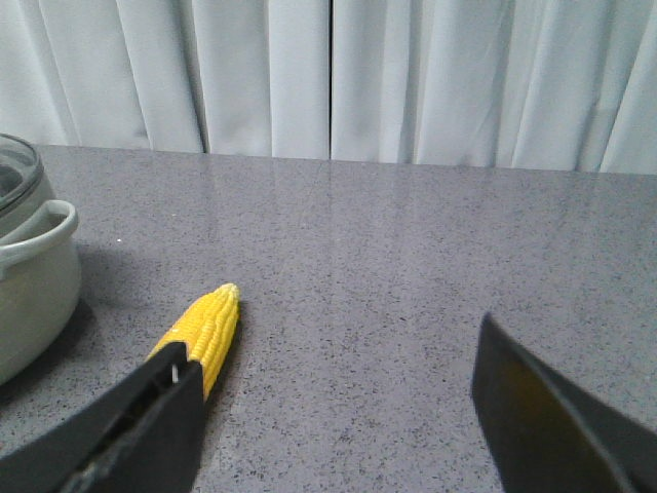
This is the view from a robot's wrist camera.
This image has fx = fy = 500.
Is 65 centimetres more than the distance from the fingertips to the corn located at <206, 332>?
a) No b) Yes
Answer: b) Yes
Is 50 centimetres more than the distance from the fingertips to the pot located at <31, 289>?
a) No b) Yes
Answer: b) Yes
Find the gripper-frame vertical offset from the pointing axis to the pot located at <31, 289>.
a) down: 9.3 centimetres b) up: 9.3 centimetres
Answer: a) down: 9.3 centimetres
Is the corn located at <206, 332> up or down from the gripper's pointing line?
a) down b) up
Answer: a) down
